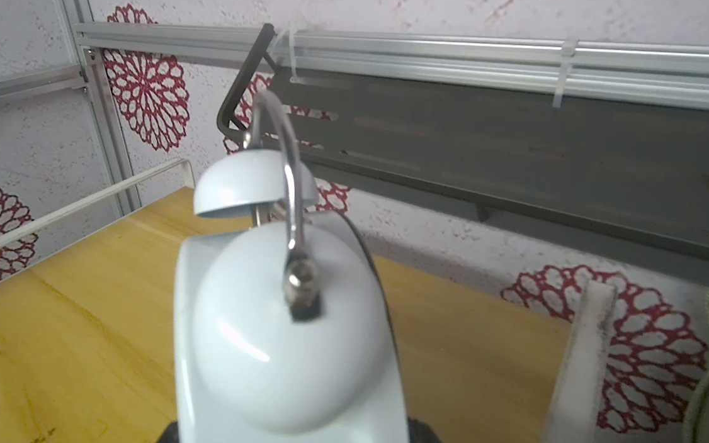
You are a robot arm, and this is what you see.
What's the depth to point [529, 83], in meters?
0.322 m
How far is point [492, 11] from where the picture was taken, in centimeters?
35.3 cm
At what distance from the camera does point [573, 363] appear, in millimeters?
163 mm
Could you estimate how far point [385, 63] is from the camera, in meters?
0.372 m
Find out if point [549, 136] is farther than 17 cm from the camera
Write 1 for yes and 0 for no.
1
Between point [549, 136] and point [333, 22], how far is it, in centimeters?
23.2 cm
